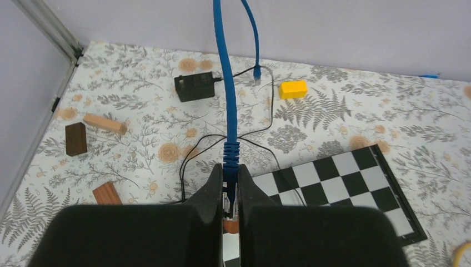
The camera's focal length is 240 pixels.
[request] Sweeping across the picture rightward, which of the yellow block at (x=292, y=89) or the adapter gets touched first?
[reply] the adapter
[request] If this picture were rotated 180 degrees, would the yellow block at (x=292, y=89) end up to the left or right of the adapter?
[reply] left
